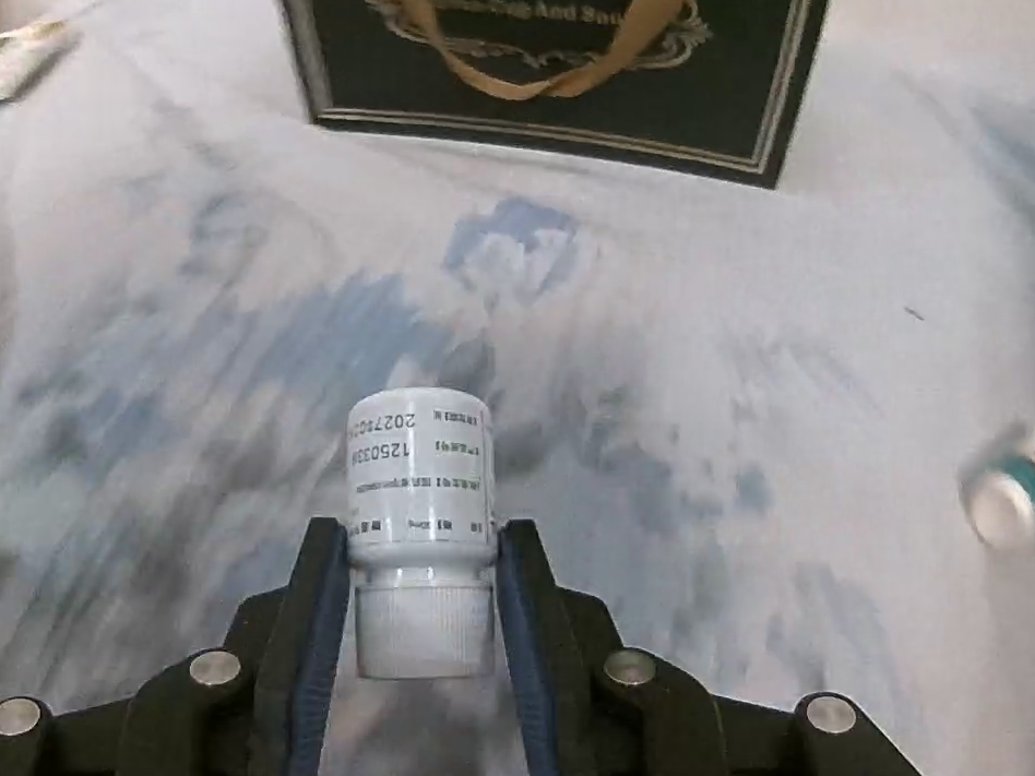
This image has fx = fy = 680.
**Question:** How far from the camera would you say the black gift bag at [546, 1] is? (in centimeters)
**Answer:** 27.3

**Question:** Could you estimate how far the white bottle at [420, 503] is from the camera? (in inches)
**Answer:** 4.5

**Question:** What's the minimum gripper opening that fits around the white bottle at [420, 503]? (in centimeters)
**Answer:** 2.6

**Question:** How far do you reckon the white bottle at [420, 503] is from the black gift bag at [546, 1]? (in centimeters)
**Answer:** 25.3

